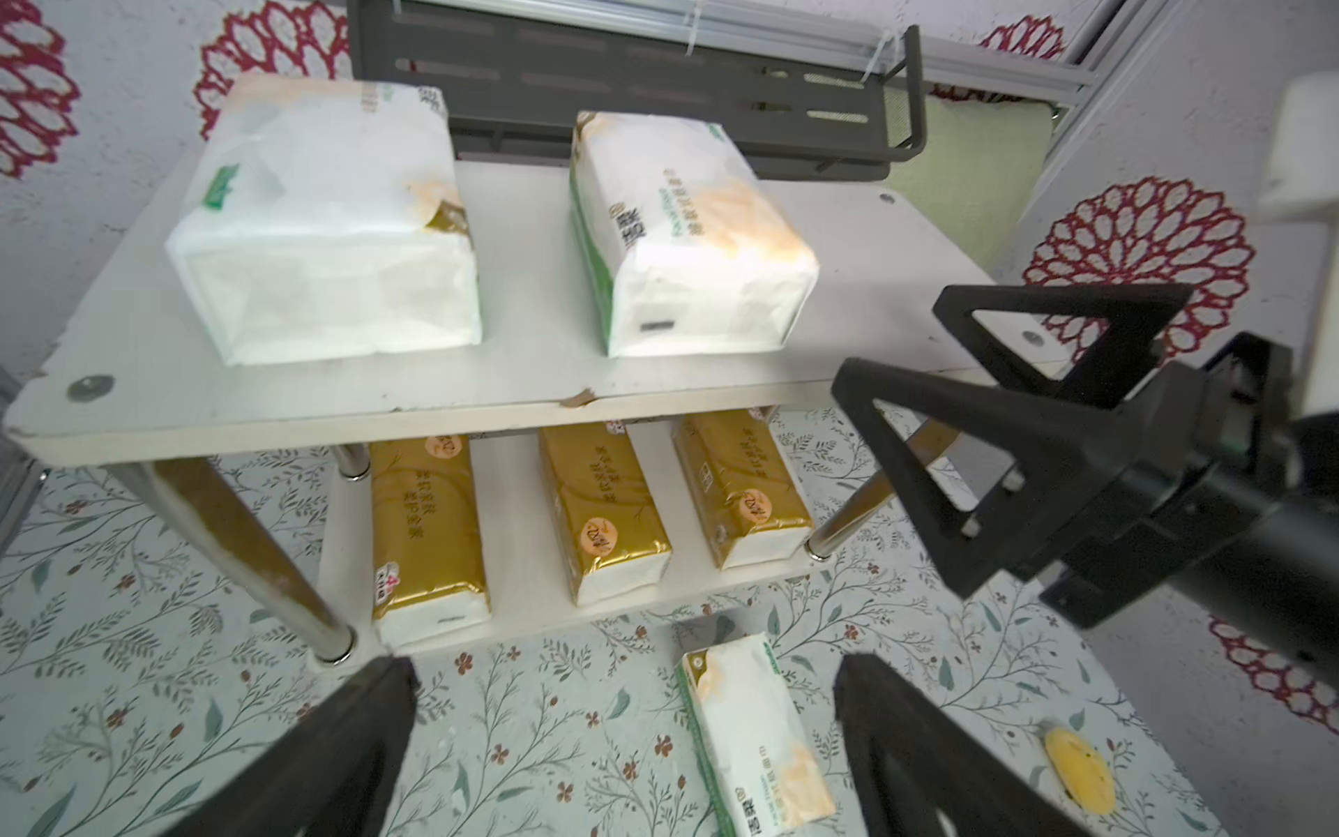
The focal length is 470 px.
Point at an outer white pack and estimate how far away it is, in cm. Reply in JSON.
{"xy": [318, 242], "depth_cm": 15.5}
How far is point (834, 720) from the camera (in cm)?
46.4
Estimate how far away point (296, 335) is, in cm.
17.4
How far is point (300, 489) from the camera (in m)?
0.506
